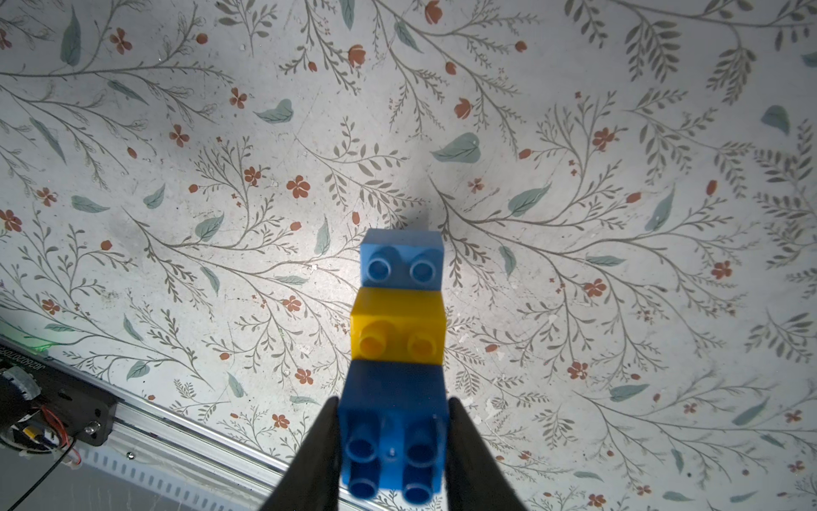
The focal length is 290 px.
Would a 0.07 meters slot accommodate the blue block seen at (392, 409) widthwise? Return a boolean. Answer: true
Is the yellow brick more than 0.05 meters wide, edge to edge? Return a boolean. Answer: false
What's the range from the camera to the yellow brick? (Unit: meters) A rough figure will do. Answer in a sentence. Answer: Measured from the camera, the yellow brick is 0.09 meters away.
